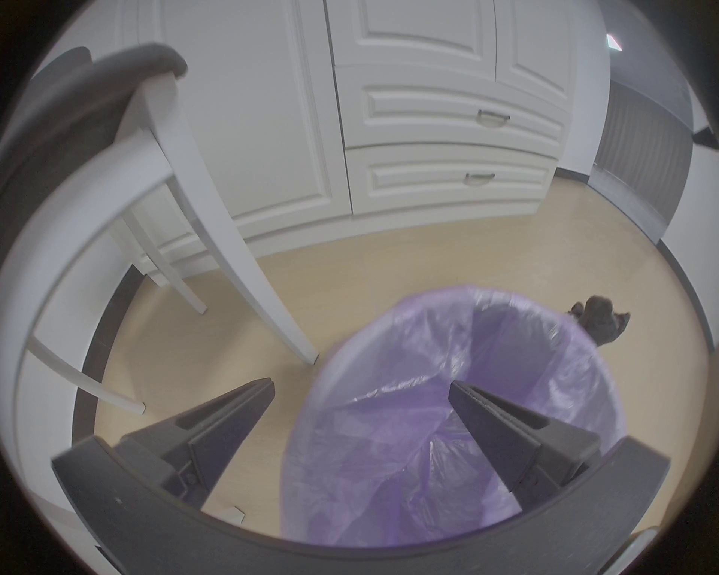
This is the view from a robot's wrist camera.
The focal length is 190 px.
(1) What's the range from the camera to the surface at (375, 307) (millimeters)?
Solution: 419 mm
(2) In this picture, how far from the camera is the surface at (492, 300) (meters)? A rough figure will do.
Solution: 0.12 m
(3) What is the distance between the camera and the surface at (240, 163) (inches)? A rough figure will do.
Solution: 14 in
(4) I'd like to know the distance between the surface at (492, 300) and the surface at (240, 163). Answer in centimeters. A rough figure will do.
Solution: 53 cm
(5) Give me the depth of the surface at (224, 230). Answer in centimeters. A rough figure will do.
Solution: 13 cm
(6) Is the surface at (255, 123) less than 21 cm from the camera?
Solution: No
